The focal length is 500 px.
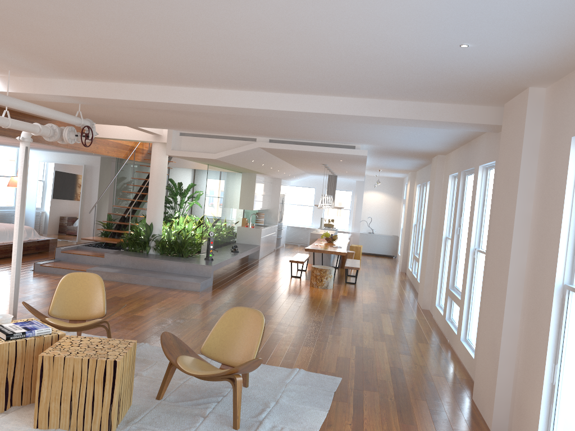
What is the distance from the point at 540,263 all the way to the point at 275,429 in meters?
2.33

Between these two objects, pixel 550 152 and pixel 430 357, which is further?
pixel 430 357

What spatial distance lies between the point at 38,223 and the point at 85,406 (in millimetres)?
11527

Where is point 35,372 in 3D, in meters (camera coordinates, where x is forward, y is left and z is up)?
(3.78, 1.91, -1.19)

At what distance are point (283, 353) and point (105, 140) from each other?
282 inches

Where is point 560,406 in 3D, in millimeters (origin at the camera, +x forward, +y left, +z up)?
(3295, -1804, -1262)

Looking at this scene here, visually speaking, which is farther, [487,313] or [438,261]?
[438,261]

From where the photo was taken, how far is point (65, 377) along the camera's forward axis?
11.2 ft

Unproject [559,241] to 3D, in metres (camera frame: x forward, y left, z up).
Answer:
(3.38, -1.84, -0.17)

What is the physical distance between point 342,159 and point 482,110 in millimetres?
4442

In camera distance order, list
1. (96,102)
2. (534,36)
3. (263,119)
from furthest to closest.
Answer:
(263,119) → (96,102) → (534,36)

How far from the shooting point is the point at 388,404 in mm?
4427

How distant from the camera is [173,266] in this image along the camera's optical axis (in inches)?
359

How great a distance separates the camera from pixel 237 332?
4.34m

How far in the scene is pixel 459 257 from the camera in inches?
274

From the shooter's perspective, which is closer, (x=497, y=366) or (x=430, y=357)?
(x=497, y=366)

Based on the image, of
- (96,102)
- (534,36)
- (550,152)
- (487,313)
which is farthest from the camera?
(96,102)

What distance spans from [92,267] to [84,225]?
5.07 metres

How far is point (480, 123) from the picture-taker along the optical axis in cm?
480

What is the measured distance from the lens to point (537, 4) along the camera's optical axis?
7.92 ft

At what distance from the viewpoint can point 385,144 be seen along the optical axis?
7827 mm

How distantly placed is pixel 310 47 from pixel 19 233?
440 cm

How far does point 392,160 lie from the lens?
10.6 m
